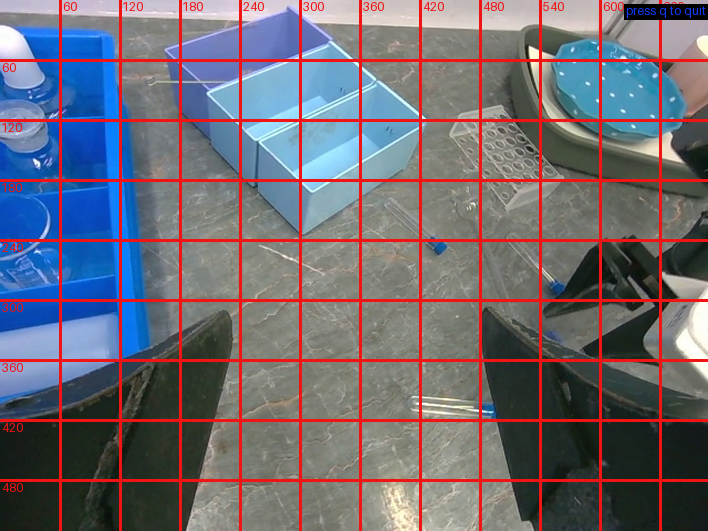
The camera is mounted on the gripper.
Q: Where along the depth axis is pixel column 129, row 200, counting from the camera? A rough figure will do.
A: 37 centimetres
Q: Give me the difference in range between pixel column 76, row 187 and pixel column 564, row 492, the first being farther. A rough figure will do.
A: 31 centimetres
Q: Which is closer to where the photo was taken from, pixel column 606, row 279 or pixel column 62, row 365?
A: Pixel column 62, row 365
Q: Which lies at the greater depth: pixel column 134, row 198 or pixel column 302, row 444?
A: Pixel column 134, row 198
